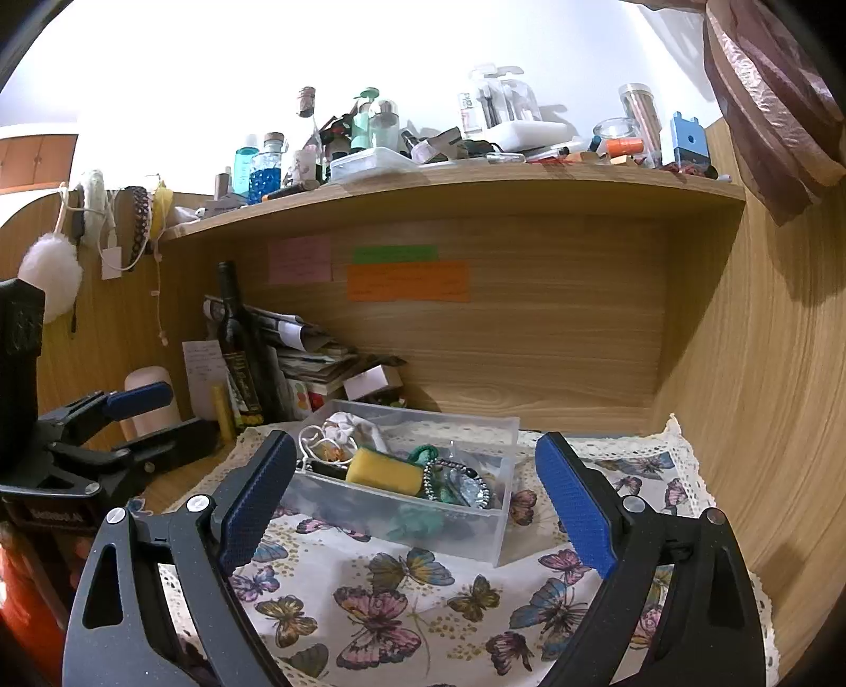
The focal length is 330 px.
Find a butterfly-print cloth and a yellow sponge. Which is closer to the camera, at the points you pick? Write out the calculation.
Butterfly-print cloth: at (345, 606), depth ~ 20.5 cm
Yellow sponge: at (371, 468), depth ~ 27.1 cm
Comparison: 20.5 < 27.1
Closer to the camera: butterfly-print cloth
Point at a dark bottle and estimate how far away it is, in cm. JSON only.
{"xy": [251, 378], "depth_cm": 42.5}
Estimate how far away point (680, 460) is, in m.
0.293
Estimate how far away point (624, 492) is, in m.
0.284
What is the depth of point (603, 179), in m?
0.210
